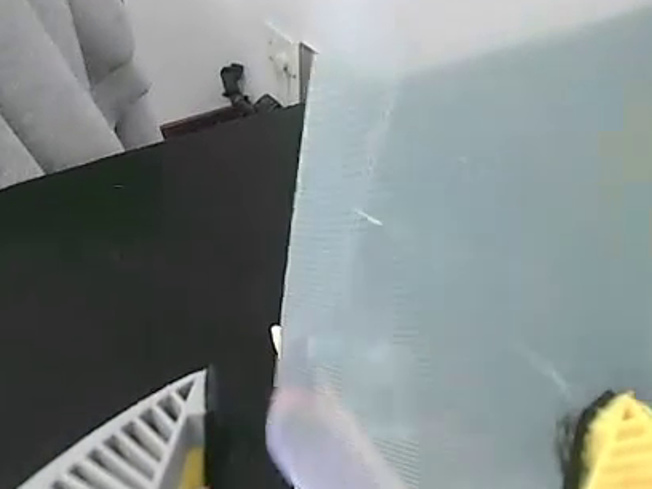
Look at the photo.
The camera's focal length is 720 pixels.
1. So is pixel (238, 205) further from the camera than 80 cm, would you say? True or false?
false
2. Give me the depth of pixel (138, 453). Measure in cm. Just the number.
10.2
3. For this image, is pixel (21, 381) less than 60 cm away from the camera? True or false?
true
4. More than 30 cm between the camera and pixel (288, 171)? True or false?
true
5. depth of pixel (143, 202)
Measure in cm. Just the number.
43.2
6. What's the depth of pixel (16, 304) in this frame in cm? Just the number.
36.2
